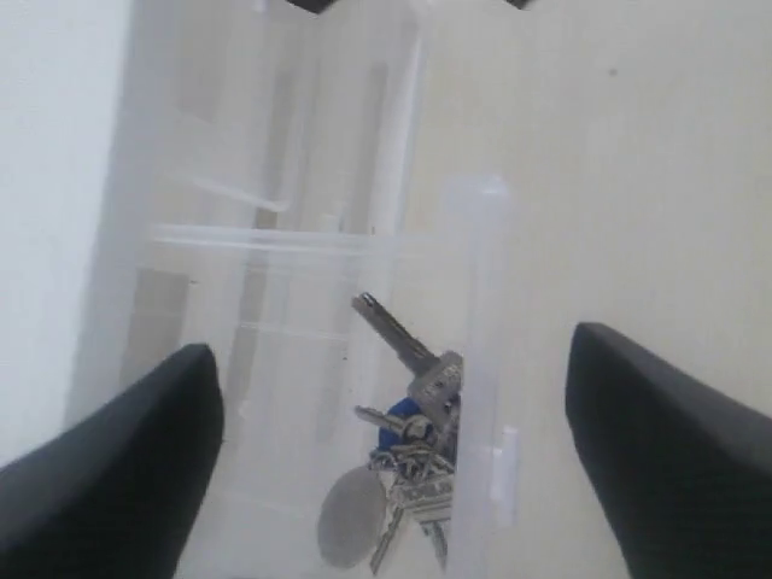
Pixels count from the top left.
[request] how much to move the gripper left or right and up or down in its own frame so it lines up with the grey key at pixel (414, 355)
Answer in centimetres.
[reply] 1.0 right and 4.0 down
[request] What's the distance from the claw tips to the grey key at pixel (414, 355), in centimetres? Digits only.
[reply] 10.6
